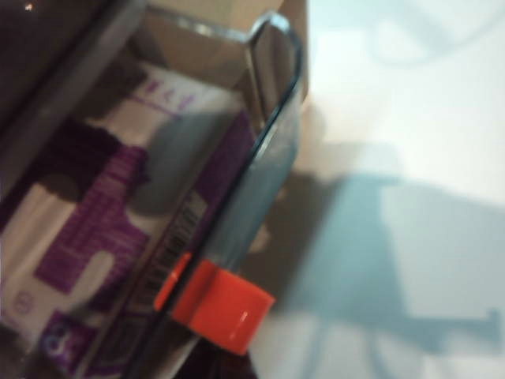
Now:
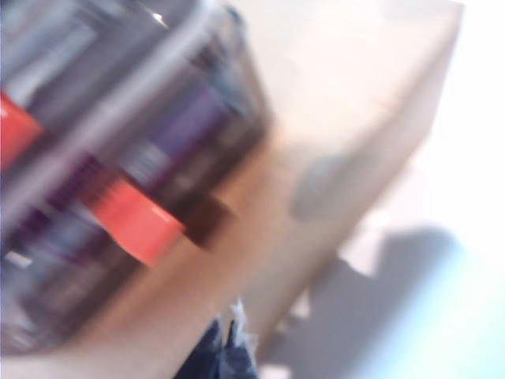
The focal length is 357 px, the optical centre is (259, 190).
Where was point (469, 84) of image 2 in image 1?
[333, 50]
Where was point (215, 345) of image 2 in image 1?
on the gripper
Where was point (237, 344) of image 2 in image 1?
on the gripper
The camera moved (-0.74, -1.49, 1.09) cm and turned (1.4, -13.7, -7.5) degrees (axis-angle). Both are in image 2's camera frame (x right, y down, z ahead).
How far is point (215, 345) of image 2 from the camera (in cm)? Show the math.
Same point in image 1: it moves with the camera, so can't triangulate
Estimated depth ≈ 8.5 cm
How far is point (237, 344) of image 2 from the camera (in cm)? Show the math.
Same point in image 1: it moves with the camera, so can't triangulate
Estimated depth ≈ 8.5 cm
